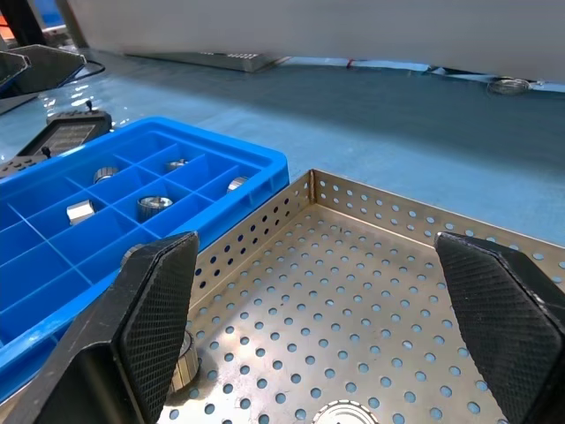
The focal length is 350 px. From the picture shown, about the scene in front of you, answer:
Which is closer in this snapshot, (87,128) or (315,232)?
(315,232)

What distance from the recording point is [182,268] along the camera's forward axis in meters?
0.087

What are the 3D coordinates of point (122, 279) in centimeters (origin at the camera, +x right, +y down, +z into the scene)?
(-3.2, 1.4, 7.0)

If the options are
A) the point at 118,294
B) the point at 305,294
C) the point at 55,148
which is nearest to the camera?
the point at 118,294

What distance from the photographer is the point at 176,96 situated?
67.9 centimetres

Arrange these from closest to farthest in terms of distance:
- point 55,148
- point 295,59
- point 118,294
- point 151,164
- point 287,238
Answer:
point 118,294 → point 287,238 → point 151,164 → point 55,148 → point 295,59

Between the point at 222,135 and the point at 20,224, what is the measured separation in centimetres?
20.1

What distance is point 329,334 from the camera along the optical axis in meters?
0.229

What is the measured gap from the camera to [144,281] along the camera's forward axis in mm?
70

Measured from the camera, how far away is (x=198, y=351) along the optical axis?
228 millimetres

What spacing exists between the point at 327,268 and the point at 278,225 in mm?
62

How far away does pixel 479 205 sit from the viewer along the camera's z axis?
310mm

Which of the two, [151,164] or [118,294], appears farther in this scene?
[151,164]

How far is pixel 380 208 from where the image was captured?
29.8 cm

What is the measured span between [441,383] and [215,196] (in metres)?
0.231

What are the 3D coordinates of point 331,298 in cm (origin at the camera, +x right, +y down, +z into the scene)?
(3.8, 6.3, 25.2)

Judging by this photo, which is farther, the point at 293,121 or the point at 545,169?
the point at 293,121

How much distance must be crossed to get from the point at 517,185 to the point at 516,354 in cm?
31.9

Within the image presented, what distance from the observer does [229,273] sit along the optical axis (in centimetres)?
28.0

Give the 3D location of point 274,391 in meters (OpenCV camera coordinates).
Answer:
(-0.003, 0.106, 0.204)

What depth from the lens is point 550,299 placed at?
0.209 feet

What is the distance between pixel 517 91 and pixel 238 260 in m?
0.473

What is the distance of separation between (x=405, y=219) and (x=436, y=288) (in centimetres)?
6.3
